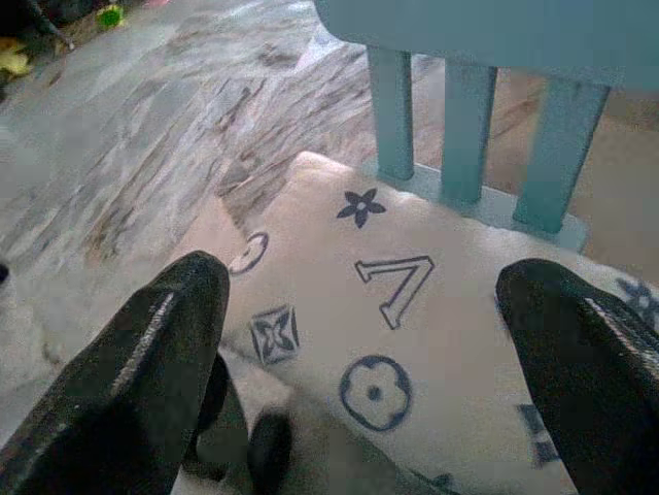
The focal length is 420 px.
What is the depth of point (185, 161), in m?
1.167
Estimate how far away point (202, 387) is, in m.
0.087
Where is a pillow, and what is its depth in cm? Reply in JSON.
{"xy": [362, 301], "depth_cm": 36.1}
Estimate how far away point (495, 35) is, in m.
0.332
